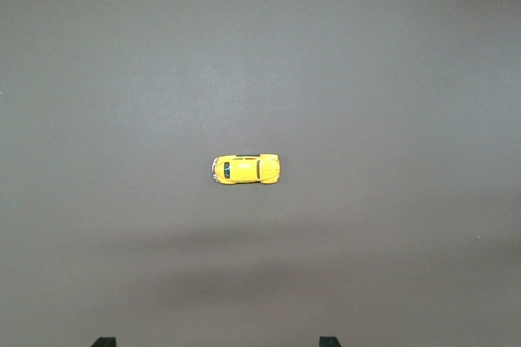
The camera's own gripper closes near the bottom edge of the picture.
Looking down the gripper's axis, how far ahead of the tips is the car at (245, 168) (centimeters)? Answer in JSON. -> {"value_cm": 38.8}
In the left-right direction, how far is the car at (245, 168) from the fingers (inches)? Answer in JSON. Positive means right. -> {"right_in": 0.7}
